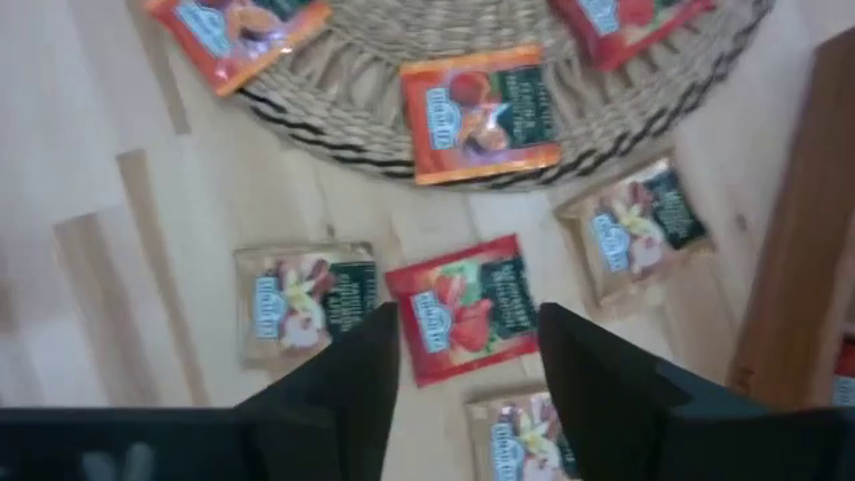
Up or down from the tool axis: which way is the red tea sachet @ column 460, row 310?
down
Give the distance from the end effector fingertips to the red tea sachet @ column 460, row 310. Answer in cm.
12.9 cm
